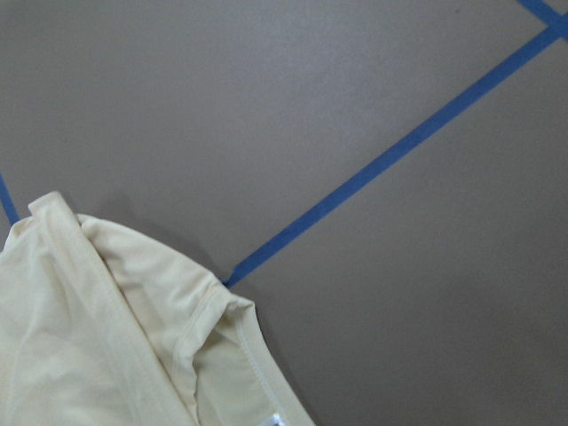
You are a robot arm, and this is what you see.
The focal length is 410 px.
The distance between the lens and point (253,285) is 27 centimeters.
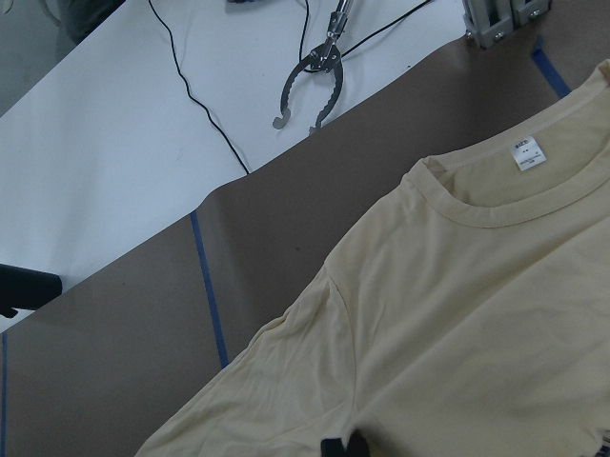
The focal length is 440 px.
The distance between the lens and point (108,228) is 80 centimeters.
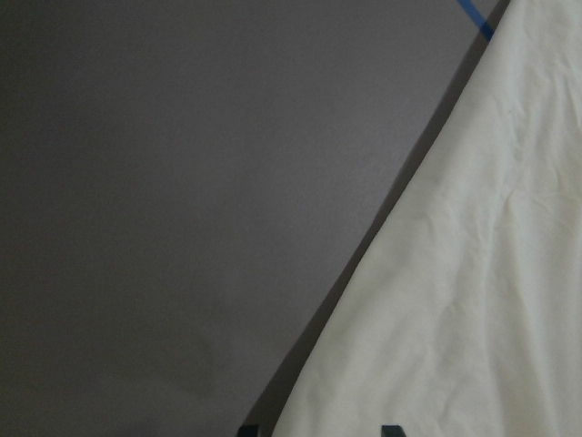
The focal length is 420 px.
The distance between the lens and point (207,342) is 18 centimeters.
